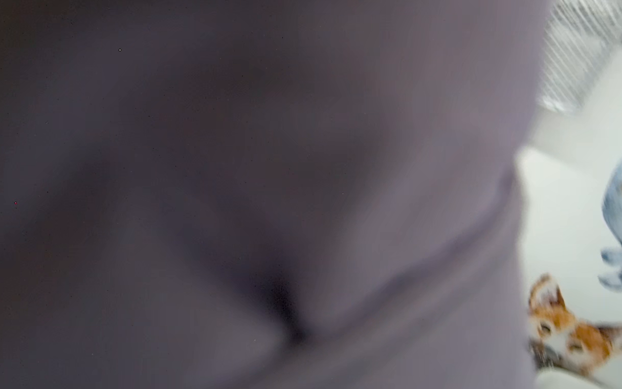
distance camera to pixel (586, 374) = 47.6 centimeters.
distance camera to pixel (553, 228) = 44.7 centimeters.
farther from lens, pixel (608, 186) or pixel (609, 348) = Pixel (609, 348).
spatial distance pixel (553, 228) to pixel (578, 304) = 12.7 centimeters.
